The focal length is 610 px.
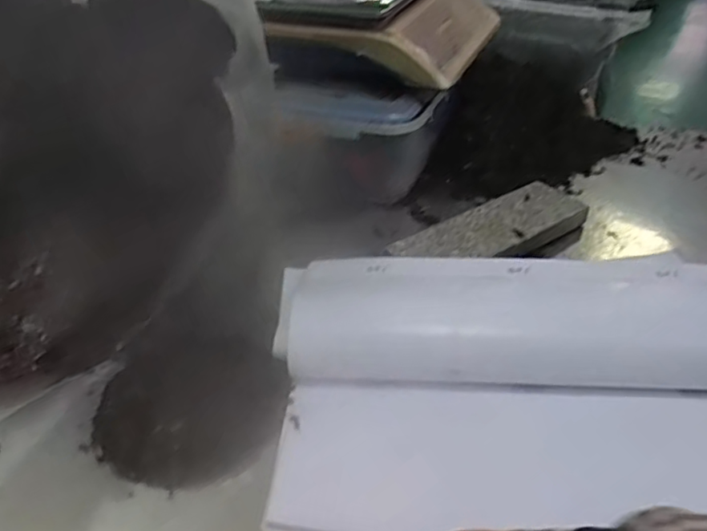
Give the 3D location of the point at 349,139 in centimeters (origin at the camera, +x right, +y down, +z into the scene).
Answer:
(-0.5, -17.8, 85.9)

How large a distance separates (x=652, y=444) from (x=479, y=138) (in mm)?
544

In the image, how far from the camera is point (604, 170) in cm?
102.5

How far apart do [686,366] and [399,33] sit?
0.553 meters

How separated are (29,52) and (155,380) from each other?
16.23 inches

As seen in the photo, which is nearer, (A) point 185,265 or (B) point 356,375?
(B) point 356,375

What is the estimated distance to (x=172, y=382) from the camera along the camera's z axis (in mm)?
648

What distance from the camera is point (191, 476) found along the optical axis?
22.37 inches

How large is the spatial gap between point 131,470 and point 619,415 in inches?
19.24

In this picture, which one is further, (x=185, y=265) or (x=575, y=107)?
(x=575, y=107)

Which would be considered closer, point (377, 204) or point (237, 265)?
point (237, 265)

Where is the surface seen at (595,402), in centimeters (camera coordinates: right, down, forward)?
(25.1, 14.2, 64.5)

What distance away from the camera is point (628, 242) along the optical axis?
37.47 inches

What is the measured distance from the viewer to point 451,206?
0.963 m

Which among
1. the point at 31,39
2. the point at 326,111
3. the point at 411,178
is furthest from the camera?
the point at 411,178

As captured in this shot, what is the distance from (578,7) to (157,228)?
3.010ft

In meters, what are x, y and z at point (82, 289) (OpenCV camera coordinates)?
(-0.303, 0.026, 0.679)

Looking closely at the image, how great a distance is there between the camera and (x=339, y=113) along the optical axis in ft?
2.803

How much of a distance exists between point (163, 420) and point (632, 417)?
476 mm

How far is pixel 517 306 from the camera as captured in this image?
0.715 metres

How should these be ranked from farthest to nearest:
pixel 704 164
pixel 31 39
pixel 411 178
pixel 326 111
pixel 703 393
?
pixel 704 164, pixel 411 178, pixel 326 111, pixel 31 39, pixel 703 393

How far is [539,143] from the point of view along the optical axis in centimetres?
102.4

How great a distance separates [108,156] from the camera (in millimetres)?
756
